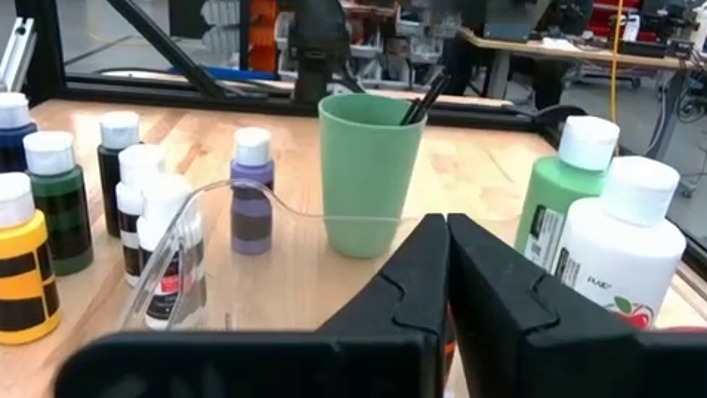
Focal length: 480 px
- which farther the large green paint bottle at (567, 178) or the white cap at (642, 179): large green paint bottle
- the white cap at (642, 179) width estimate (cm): 3
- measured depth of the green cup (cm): 34
